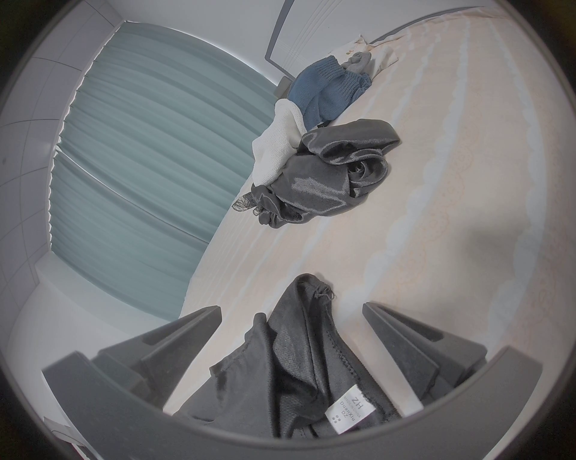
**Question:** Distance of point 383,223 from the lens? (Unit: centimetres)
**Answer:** 10.7

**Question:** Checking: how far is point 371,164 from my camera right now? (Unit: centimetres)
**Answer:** 12.6

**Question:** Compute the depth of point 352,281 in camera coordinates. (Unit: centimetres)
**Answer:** 10.6

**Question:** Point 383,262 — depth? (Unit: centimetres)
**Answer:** 9.4

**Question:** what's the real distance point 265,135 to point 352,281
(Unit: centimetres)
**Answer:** 25.5

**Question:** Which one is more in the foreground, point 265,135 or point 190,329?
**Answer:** point 190,329

